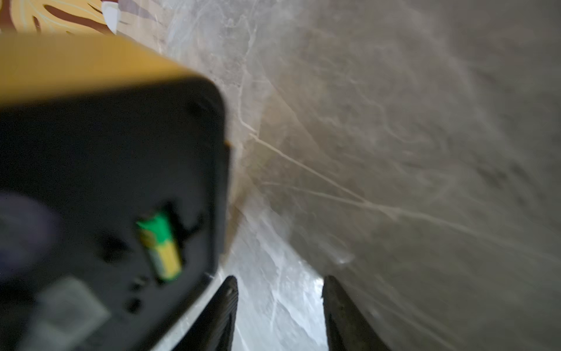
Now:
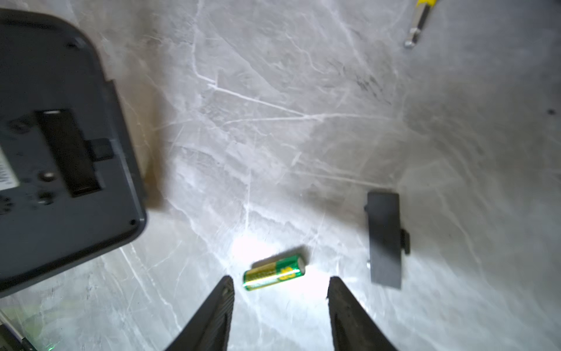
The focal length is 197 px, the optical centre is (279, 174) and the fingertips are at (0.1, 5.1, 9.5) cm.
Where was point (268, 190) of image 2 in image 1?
[302, 287]
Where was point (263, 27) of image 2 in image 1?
[318, 67]
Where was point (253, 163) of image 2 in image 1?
[287, 244]
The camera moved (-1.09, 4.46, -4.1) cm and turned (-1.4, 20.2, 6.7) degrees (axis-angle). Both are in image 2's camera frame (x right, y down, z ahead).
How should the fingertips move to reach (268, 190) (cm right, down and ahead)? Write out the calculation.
In image 1: (302, 287)
Lens distortion: small
Corrected for the turn = (302, 287) rotated by (1.4, -20.2, -6.7) degrees = (245, 282)
Disparity in y = 282 - 190 = 92 px
Pixels from centre = 282 - 174 = 108 px
Depth = (focal length · move down - pixels from centre · move ahead) / disparity = (197 · 4.46 - 108 · (-4.1)) / 92 = (878.62 - (-442.8)) / 92 = 1321.42 / 92 = 14.4 cm
Right of the camera = (x - centre x) · depth / focal length = (268 - 279) · 14.4 / 197 = -0.8 cm
Down from the camera = (y - centre y) · depth / focal length = (190 - 174) · 14.4 / 197 = 1.2 cm
From the fingertips = (right, down, depth) - fingertips = (-0.8, 1.2, 14.4) - (0.1, 5.1, 9.5) = (-0.9, -3.9, 4.9) cm
Would closing now pinch that exact spot? no
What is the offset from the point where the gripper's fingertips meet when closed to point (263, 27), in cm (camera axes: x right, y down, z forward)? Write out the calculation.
In image 1: (318, 67)
Lens distortion: small, but non-square pixels can throw off triangulation
Depth ≈ 14.2 cm
Right of the camera ≈ -1.1 cm
Down from the camera ≈ -9.9 cm
From the fingertips = (right, down, depth) - fingertips = (-1.1, -9.9, 14.2) - (0.1, 5.1, 9.5) = (-1.2, -15.0, 4.7) cm
Would closing now pinch that exact spot? no
